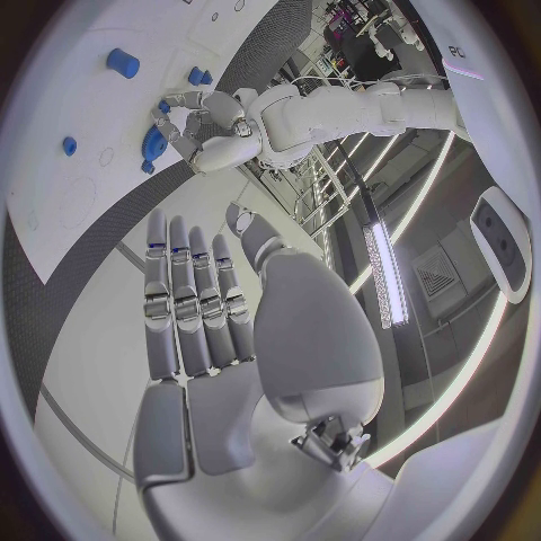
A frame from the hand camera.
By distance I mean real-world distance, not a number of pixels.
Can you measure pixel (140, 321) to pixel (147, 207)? 87.1 cm.
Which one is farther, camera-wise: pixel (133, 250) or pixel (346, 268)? Pixel (346, 268).
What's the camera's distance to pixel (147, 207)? 33.4 cm.
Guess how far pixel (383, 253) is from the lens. 51.3 cm.
